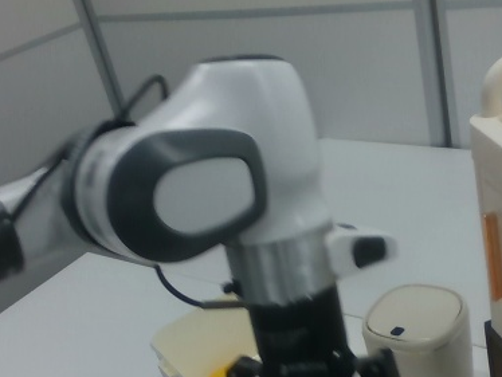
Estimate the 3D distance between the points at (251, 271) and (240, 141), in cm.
10.1
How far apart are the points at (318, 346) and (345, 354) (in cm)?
3.0
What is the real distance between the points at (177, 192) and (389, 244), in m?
0.190
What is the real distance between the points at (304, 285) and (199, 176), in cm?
12.2
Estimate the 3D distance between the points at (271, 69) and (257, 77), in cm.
1.3
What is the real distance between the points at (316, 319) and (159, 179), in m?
0.172
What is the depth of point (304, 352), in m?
0.620
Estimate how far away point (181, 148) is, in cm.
52.2
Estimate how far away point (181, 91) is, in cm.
55.2
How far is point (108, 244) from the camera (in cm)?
56.0
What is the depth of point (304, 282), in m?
0.597
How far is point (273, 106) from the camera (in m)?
0.560
